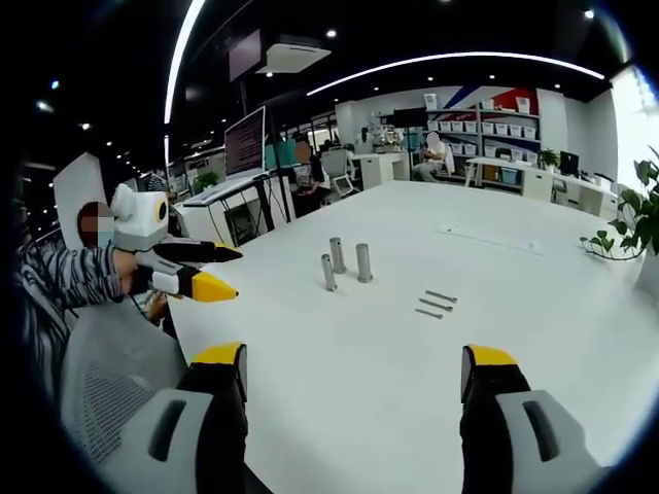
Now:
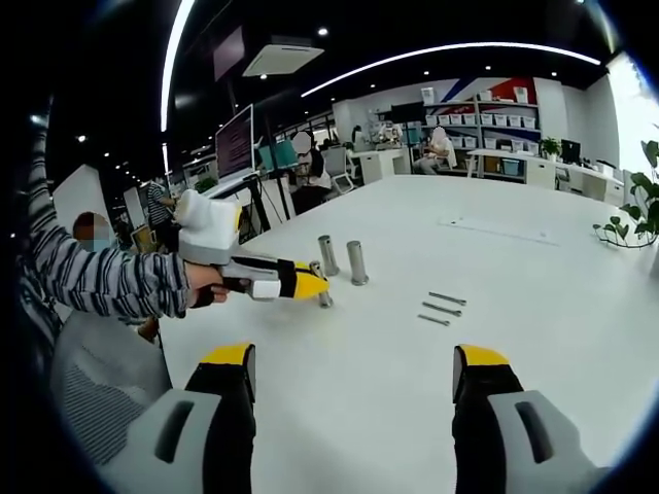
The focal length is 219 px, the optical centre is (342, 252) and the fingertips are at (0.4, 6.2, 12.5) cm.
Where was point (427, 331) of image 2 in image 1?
[422, 324]
